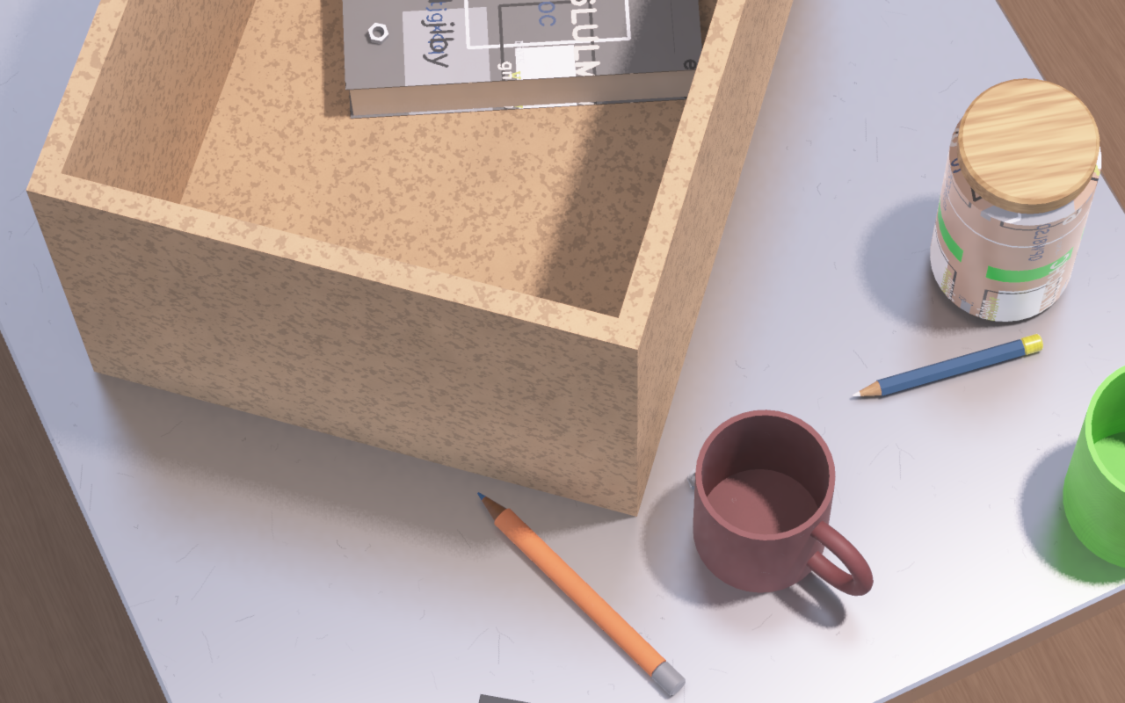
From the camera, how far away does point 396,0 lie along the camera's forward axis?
1.843 meters

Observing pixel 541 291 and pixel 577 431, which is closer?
pixel 577 431

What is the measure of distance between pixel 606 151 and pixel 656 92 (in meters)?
0.043

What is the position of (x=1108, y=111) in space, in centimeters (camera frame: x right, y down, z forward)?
(41.6, -18.3, 257.8)

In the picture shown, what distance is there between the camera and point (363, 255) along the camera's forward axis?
1.582m

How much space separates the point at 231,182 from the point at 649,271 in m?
0.348

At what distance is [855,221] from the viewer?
1828 mm

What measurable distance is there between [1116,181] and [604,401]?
40.05 inches

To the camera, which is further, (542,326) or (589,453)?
(589,453)

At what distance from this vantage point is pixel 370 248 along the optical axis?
1.823m

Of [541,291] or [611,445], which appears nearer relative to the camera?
[611,445]

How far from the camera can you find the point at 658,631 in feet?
5.702

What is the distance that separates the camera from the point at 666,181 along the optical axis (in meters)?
1.595

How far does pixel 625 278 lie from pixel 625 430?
0.575 feet

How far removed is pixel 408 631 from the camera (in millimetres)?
1741

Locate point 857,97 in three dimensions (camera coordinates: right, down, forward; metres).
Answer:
(0.162, -0.139, 1.857)

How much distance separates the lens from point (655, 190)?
1834 mm
